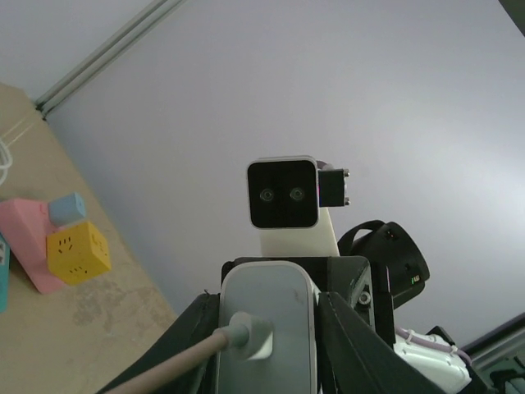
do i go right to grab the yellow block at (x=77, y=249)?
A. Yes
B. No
B
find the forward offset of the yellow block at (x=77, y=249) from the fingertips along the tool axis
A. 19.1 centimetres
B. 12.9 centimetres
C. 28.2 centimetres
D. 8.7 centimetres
C
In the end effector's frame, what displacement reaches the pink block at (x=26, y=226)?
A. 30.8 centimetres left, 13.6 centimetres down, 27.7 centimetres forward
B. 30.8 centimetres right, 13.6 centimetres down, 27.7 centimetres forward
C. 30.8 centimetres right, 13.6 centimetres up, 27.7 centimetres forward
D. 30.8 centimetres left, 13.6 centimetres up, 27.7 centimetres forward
A
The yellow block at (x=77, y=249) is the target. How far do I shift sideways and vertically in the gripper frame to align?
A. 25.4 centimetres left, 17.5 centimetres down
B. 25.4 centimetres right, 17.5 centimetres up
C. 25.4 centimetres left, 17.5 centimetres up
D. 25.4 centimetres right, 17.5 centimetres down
A
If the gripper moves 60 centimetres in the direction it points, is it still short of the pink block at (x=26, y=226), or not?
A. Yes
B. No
B
